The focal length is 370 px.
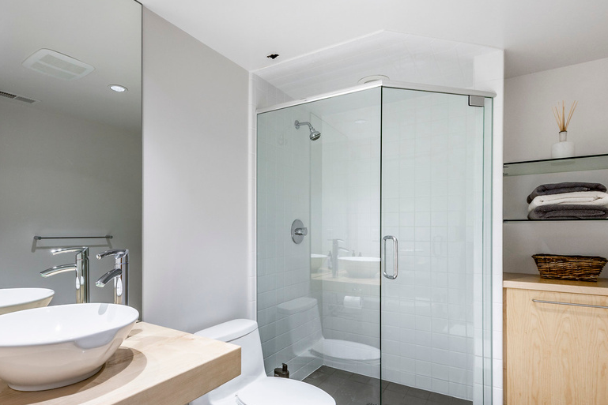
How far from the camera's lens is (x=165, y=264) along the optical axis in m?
1.74

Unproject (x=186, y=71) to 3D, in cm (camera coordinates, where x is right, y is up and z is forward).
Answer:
(-62, 68, 191)

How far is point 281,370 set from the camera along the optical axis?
227cm

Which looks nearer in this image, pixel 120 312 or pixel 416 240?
pixel 120 312

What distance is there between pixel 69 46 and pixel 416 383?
2.52 metres

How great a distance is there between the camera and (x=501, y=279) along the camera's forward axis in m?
2.13

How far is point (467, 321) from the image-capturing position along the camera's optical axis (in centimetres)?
218

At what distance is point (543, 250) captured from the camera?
97.4 inches

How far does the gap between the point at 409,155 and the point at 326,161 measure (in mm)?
474

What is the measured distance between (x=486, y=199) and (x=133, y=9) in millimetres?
2063

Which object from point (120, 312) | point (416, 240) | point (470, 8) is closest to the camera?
point (120, 312)

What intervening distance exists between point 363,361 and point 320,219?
0.85 m

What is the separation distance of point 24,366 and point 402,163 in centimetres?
186

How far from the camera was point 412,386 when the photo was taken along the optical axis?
88.6 inches

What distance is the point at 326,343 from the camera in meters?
2.21

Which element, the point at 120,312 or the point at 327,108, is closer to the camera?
the point at 120,312

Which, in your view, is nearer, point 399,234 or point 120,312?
point 120,312

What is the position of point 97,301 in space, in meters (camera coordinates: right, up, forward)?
(-0.89, -0.43, 1.51)

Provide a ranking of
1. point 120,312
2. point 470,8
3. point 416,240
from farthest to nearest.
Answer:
point 416,240
point 470,8
point 120,312

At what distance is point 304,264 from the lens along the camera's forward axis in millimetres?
2351

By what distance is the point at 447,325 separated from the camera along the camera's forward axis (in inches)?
87.2

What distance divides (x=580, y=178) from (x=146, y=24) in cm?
262

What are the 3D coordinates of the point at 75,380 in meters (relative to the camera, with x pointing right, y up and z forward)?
(-0.59, -0.46, 0.89)
